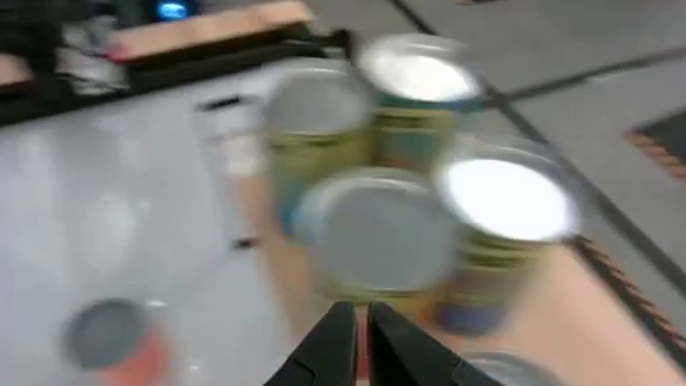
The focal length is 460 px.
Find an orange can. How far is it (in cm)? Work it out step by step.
Location: (114, 336)
Edges: (82, 310), (154, 381)
Size in pixels = sqrt((154 - 82)**2 + (381 - 310)**2) = 101 px
True size ~ 8.5 cm
Depth = focal length * true size / size in pixels = 460 * 8.5 / 101 = 38.7 cm
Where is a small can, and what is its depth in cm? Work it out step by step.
Location: (429, 96)
Edges: (376, 109), (481, 91)
Size in pixels = sqrt((481 - 376)**2 + (109 - 91)**2) = 107 px
True size ~ 6.1 cm
Depth = focal length * true size / size in pixels = 460 * 6.1 / 107 = 26.2 cm
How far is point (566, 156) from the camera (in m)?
1.784
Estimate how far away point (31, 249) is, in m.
0.493
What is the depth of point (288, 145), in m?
0.245
